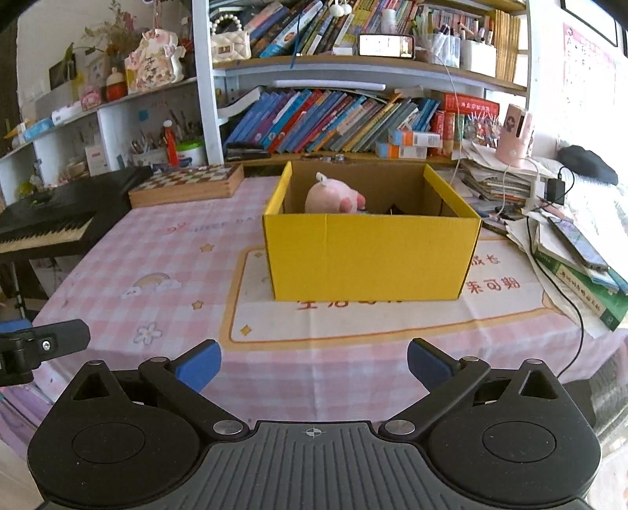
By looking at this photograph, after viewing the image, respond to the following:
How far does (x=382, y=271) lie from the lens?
1.088 ft

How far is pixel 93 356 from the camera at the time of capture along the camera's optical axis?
0.298 m

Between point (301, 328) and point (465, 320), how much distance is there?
20.2 cm

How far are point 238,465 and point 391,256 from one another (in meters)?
0.295

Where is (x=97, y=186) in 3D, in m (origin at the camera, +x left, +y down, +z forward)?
(0.676, -0.261, 0.694)

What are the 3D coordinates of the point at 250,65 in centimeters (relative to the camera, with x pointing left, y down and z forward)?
(16.8, -53.2, 60.8)

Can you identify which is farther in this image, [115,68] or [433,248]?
[115,68]

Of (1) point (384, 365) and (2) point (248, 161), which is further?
(2) point (248, 161)

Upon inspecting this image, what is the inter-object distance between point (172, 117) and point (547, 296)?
1.152 m

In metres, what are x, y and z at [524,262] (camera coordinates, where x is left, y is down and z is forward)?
(-0.368, -0.016, 0.421)

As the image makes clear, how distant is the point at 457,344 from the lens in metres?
0.299

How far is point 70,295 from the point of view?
376 millimetres

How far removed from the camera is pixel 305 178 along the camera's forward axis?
1.570 ft

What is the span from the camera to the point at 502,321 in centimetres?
32.0

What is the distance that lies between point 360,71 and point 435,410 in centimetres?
94.3

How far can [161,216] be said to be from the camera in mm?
598

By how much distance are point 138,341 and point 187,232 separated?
0.897 ft

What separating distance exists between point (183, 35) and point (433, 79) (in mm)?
796

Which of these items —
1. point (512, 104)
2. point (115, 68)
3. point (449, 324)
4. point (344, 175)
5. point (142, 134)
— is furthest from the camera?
point (142, 134)

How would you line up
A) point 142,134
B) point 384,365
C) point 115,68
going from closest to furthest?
point 384,365
point 115,68
point 142,134

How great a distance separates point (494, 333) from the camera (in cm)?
30.6

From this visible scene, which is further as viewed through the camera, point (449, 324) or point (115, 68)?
point (115, 68)

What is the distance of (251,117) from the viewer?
75.5cm
